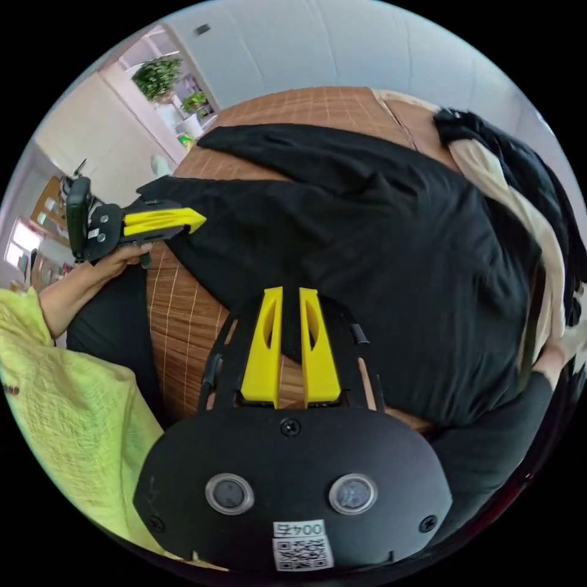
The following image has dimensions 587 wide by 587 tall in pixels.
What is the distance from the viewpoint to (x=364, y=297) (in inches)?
7.63

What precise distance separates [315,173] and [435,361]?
0.328m

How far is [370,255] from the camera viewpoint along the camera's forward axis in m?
0.199

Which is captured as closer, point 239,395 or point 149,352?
point 239,395

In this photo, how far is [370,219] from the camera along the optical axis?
20.3cm

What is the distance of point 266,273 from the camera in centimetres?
22.6

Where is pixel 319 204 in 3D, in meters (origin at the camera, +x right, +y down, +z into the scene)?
(0.033, -0.139, 0.226)

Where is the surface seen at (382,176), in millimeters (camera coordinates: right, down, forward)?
(142, -204, 218)

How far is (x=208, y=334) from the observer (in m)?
0.238

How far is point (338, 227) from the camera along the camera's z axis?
0.704ft

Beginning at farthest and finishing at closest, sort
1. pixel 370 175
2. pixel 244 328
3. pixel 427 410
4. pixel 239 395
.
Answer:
pixel 370 175
pixel 427 410
pixel 244 328
pixel 239 395

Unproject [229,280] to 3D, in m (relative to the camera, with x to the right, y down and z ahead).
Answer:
(-0.098, -0.029, 0.239)

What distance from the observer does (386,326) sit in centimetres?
18.1

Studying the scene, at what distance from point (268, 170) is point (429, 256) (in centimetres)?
31.6

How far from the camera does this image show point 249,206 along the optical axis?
0.832ft

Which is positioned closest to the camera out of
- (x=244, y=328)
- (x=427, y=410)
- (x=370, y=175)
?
(x=244, y=328)

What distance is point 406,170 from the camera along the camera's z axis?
0.211 m

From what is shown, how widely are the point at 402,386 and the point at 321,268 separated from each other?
176 mm

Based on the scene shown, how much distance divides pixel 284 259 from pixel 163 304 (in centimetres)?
25.0

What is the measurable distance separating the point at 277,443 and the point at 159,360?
0.341 metres

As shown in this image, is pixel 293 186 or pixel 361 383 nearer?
pixel 361 383

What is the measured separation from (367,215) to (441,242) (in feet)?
0.365
